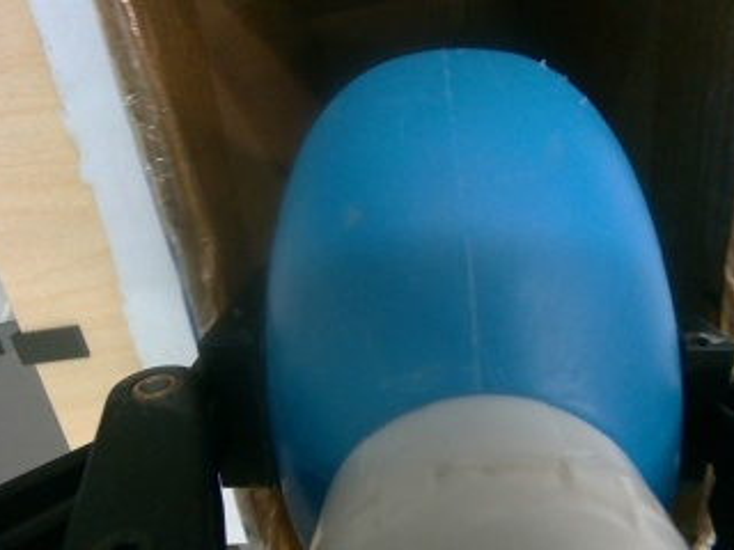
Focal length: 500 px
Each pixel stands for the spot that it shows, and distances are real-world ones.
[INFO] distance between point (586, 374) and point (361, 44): 198 mm
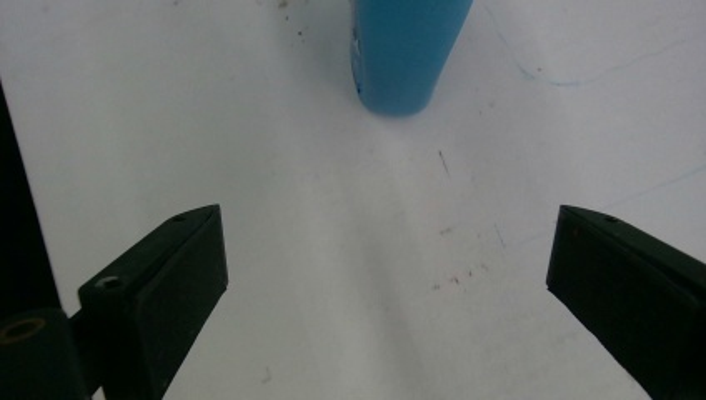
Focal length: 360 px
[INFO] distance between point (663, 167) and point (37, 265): 408 mm
